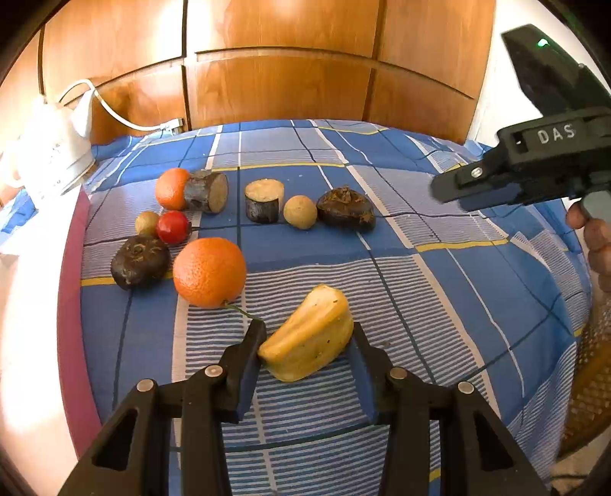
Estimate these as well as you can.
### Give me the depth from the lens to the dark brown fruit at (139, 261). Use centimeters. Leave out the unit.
11.5

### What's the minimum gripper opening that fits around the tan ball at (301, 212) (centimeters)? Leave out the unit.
2.6

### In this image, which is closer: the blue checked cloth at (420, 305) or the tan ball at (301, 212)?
blue checked cloth

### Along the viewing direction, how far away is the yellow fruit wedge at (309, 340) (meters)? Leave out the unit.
0.092

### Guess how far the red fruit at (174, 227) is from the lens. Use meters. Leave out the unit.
0.147

